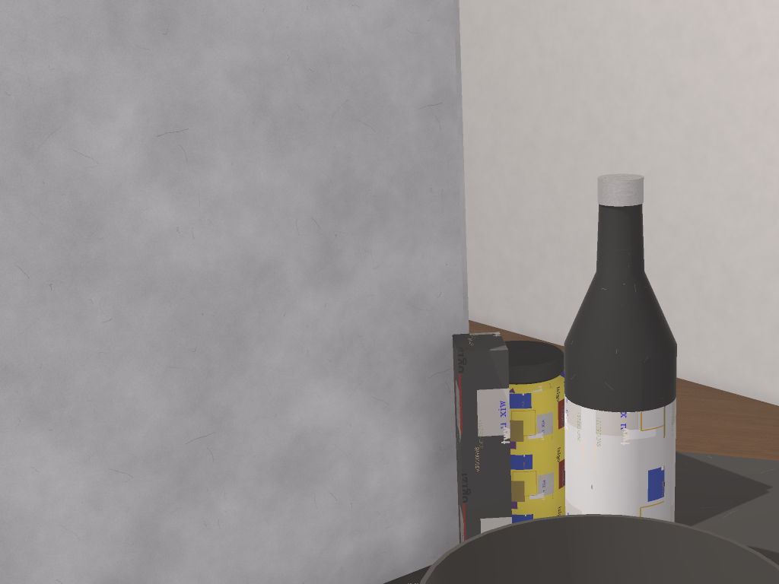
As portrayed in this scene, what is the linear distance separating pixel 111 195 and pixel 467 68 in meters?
3.75

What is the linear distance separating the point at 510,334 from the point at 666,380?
11.801 ft

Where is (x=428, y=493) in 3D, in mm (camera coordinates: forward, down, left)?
(852, 152, -30)

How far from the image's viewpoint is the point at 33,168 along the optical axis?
637 millimetres

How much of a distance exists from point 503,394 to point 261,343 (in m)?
0.18

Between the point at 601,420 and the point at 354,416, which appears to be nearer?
the point at 601,420

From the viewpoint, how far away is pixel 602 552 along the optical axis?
67.8cm

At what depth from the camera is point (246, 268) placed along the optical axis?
72.8 cm

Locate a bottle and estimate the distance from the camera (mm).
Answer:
(620, 375), 738 mm

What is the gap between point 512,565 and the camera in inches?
26.44

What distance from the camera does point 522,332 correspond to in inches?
170.36

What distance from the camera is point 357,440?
80.4 cm

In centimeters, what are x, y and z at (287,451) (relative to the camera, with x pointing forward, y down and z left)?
(77.1, 10.9, 7.0)

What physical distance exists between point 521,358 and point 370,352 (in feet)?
0.47

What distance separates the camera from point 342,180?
75.9cm

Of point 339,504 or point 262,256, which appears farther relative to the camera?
point 339,504

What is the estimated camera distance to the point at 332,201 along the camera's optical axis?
757 millimetres

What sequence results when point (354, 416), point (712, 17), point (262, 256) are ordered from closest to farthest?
point (262, 256) < point (354, 416) < point (712, 17)
